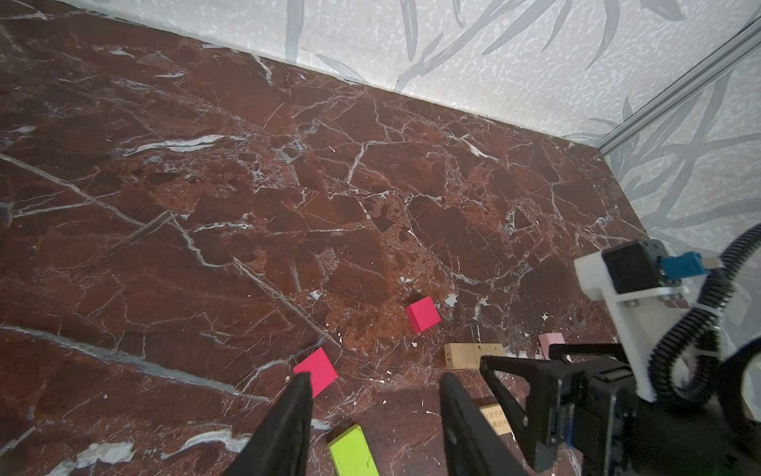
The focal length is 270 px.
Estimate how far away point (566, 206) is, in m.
0.535
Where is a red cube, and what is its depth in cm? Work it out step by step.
Pixel: (315, 364)
Edge pixels: (306, 358), (327, 385)
Apparent span = sqrt((327 - 306)^2 + (385 - 358)^2) = 34 px
Real span ≈ 3.0 cm
Depth = focal length * real span / apparent span = 270 * 3.0 / 34 = 23.8 cm
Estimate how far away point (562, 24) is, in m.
0.473
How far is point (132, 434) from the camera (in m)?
0.201
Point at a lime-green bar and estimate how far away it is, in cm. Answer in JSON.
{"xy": [350, 452], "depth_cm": 23.0}
